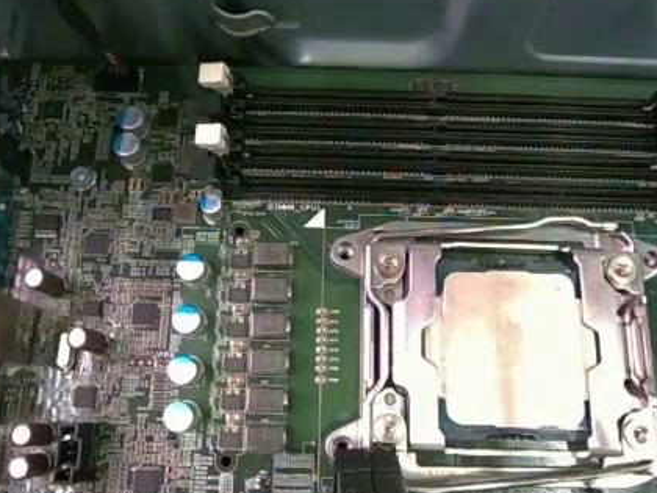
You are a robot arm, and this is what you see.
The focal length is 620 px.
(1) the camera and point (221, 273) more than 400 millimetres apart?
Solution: No
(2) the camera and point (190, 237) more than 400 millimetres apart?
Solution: No
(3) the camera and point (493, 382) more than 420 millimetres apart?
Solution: No
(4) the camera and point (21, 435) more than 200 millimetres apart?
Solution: No
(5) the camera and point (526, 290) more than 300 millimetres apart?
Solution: No
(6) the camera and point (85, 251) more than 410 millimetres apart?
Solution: No
